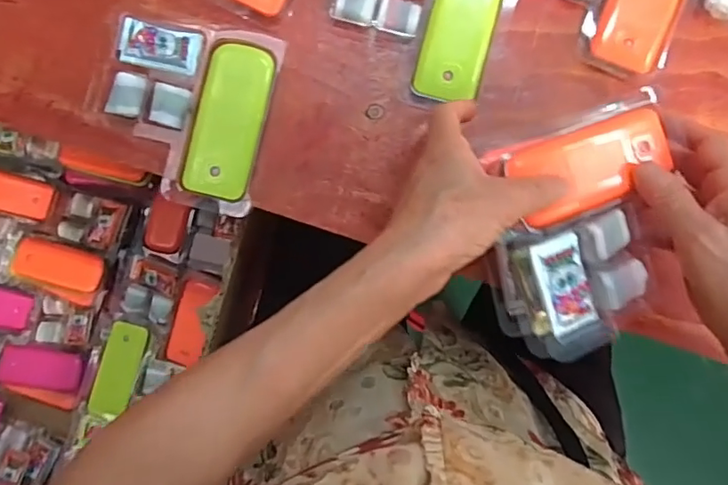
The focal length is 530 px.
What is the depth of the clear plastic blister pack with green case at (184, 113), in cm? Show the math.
Endpoints: (213, 29), (176, 200)
Physical size ≈ 12.2 cm
Size in the image = √((213 − 176)² + (200 − 29)²) = 175 px
Distance from the camera = focal length × physical size ÷ size in the image = 530 × 12.2 ÷ 175 = 36.9 cm
